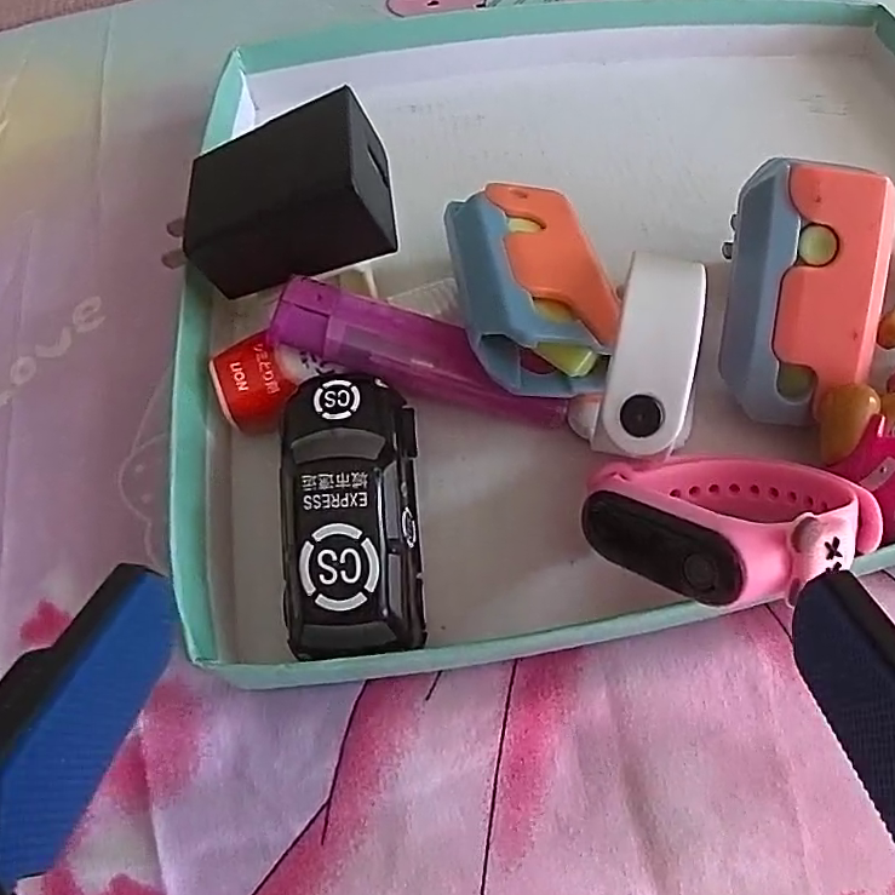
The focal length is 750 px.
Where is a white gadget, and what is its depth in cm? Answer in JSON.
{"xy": [652, 366], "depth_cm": 16.1}
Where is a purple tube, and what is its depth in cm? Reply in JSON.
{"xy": [391, 336], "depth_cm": 18.8}
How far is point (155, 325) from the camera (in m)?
0.23
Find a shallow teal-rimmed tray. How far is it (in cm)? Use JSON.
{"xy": [786, 89], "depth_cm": 28.4}
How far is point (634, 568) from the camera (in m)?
0.15
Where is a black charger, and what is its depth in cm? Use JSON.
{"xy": [300, 190], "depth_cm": 17.3}
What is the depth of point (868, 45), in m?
0.29
